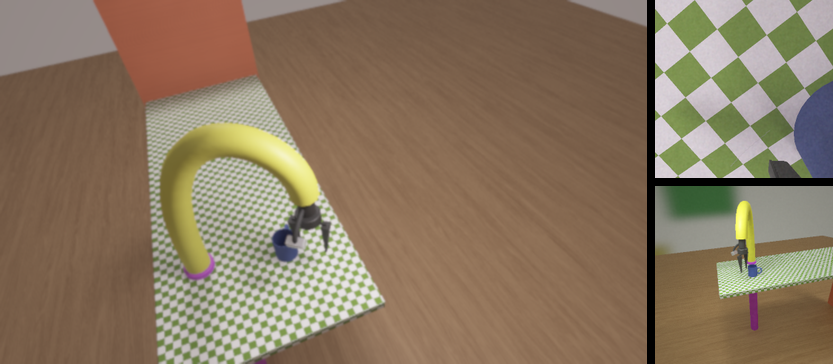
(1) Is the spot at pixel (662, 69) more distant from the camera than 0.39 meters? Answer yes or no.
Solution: no
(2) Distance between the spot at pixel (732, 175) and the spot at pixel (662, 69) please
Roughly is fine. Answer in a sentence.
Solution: The distance separating the spot at pixel (732, 175) and the spot at pixel (662, 69) is roughly 0.09 meters.
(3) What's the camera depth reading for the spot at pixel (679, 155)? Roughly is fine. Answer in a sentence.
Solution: The distance from the camera to the spot at pixel (679, 155) is 0.20 meters.
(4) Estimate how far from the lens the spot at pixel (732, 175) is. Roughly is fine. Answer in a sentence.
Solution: From the viewpoint of this photo, the spot at pixel (732, 175) is 0.21 meters away.
